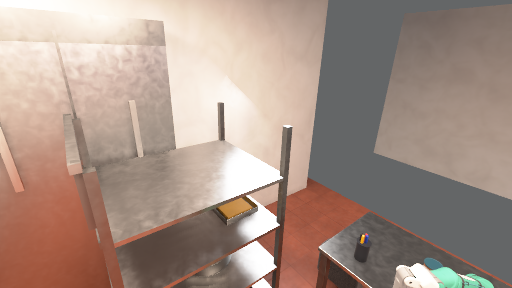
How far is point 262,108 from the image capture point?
2.981 m

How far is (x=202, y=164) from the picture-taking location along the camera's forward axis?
5.911 feet

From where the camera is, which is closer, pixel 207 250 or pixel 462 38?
pixel 207 250

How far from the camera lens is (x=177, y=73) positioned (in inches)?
87.56

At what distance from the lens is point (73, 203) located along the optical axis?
5.772 feet

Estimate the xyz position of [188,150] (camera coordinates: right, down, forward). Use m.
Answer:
(-0.574, 0.055, 2.042)

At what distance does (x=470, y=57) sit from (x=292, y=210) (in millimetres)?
3894

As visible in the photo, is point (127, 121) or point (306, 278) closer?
point (127, 121)

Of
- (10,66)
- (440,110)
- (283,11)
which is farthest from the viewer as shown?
(440,110)

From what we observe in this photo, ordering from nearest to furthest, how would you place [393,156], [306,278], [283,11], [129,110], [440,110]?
[129,110] → [306,278] → [283,11] → [440,110] → [393,156]

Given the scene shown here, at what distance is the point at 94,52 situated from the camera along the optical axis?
1.567 meters

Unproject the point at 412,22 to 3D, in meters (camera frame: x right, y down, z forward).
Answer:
(2.949, -2.290, 4.525)

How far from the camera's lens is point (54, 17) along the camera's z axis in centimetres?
140.1

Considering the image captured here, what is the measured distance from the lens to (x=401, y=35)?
4711 mm

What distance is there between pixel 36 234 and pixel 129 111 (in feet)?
3.480

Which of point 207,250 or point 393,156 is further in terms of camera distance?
point 393,156

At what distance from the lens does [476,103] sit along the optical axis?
403.9 centimetres

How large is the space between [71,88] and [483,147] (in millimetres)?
5672

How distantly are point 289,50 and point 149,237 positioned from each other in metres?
2.502

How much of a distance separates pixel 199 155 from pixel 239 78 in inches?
43.58

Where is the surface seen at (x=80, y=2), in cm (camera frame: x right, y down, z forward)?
(-122.4, -98.7, 167.4)

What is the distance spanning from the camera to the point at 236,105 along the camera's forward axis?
2732mm

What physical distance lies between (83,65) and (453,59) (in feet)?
17.456
